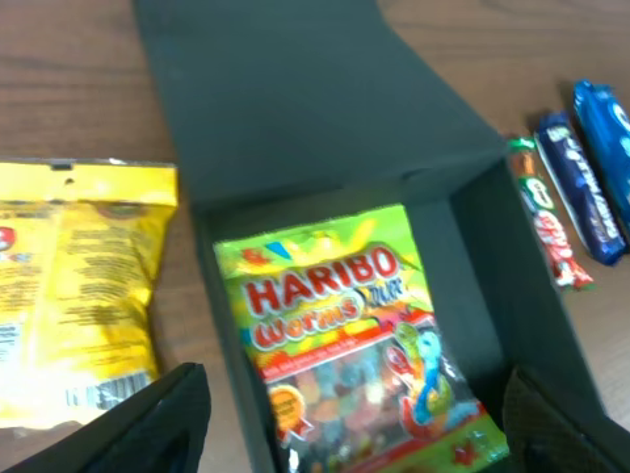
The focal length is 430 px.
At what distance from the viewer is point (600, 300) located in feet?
1.17

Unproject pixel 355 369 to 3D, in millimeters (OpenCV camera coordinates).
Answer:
(25, 83, 266)

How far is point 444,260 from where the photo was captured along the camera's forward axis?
0.32 m

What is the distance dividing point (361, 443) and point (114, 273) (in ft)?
0.56

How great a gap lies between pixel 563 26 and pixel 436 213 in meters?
0.29

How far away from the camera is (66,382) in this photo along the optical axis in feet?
0.69

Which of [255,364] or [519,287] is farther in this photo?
[519,287]

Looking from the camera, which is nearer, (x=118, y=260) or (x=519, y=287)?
(x=118, y=260)

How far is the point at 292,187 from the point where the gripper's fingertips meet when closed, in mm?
148

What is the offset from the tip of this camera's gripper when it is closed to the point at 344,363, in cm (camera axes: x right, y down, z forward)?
(1.1, 4.5, 17.0)

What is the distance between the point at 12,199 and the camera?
25.5cm

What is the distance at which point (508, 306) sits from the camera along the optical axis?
0.30 metres

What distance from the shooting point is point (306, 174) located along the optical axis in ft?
0.77

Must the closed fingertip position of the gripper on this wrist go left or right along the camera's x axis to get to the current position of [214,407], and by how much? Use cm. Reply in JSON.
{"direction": "left", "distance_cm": 2.7}

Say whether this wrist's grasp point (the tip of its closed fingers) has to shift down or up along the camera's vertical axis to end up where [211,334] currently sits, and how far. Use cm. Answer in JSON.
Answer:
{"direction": "down", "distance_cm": 2.8}

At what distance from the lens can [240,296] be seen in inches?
10.41

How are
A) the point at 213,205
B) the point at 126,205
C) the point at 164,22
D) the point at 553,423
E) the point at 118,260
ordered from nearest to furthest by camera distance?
the point at 553,423 < the point at 213,205 < the point at 118,260 < the point at 126,205 < the point at 164,22

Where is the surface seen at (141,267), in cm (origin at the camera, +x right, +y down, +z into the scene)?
(-9.7, 1.7, 24.9)

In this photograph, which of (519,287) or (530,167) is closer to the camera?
(519,287)

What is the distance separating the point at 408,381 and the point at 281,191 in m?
0.15

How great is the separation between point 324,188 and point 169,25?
0.19m

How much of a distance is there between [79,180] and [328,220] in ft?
0.51

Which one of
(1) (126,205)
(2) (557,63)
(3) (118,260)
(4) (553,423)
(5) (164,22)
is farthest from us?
(2) (557,63)

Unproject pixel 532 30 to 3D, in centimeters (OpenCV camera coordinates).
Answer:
(22.7, -21.5, 42.4)

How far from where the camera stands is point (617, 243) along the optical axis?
1.134 feet

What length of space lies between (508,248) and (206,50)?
255 millimetres

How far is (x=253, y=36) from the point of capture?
333 mm
